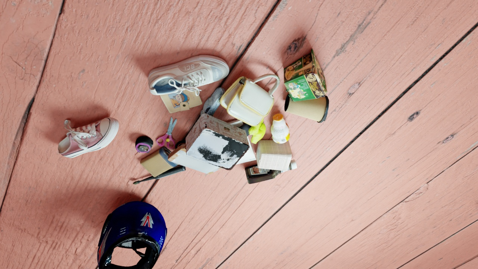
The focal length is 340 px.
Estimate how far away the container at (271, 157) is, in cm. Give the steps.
Edge pixels: (256, 155), (292, 155)
Physical size across the view ≈ 13.1 cm
Size in the image = 292 - 256 = 36 px
Depth = focal length * physical size / size in the image = 340 * 13.1 / 36 = 123.7 cm
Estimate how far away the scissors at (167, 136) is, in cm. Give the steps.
Edge pixels: (171, 117), (168, 149)
Physical size across the view ≈ 11.0 cm
Size in the image = sqrt((171 - 168)^2 + (149 - 117)^2) = 32 px
Depth = focal length * physical size / size in the image = 340 * 11.0 / 32 = 116.9 cm
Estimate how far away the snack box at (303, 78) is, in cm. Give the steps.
Edge pixels: (303, 55), (318, 98)
Physical size across the view ≈ 13.7 cm
Size in the image = sqrt((318 - 303)^2 + (98 - 55)^2) = 46 px
Depth = focal length * physical size / size in the image = 340 * 13.7 / 46 = 101.3 cm
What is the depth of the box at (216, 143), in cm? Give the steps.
Edge pixels: (189, 132), (253, 160)
Physical size across the view ≈ 23.6 cm
Size in the image = sqrt((253 - 189)^2 + (160 - 132)^2) = 70 px
Depth = focal length * physical size / size in the image = 340 * 23.6 / 70 = 114.6 cm
